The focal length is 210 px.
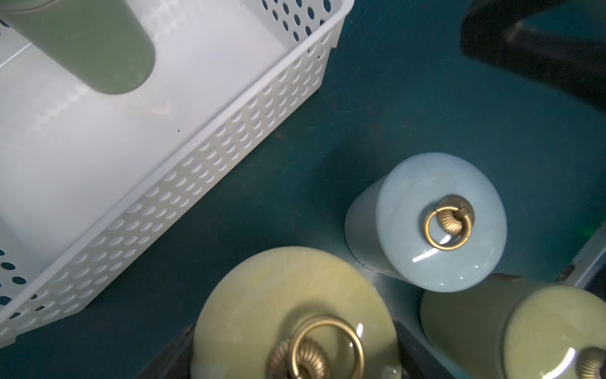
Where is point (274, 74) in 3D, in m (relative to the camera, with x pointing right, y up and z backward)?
(-0.016, 0.078, -0.135)

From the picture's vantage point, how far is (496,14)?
0.213 ft

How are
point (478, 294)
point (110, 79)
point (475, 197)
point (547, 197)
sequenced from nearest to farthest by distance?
point (475, 197), point (478, 294), point (110, 79), point (547, 197)

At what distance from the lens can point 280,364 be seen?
0.224 ft

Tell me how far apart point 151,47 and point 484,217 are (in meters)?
0.313

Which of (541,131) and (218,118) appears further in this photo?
(541,131)

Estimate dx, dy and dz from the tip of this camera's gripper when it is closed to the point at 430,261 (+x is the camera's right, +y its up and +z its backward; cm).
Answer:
(7.5, 2.1, -2.5)

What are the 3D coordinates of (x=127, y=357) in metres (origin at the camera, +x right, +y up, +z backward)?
(-0.151, -0.125, -0.186)

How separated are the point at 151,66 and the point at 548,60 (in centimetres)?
28.3

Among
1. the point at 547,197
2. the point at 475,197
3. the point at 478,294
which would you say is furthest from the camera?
the point at 547,197

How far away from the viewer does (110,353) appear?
0.610ft

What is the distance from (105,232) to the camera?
125 millimetres

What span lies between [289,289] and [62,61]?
0.242 m

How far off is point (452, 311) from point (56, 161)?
0.369 metres

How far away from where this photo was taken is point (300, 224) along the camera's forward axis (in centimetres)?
20.7

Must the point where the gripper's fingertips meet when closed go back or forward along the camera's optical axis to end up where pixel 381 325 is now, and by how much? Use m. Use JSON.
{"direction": "back", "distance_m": 0.017}

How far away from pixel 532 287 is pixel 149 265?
0.292 metres

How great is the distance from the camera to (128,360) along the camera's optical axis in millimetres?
186

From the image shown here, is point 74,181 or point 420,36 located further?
point 420,36

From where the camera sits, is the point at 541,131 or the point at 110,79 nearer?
the point at 110,79

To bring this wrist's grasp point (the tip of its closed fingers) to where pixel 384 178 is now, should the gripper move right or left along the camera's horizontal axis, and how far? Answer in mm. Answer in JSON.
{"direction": "right", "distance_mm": 54}

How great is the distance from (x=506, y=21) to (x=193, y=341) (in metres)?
0.144

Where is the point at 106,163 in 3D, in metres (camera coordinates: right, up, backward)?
(-0.185, 0.038, -0.203)

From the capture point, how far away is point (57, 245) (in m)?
0.192

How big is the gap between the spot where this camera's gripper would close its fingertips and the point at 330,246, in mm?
116

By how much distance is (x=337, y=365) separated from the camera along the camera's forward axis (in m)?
0.071

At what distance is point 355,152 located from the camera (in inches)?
8.60
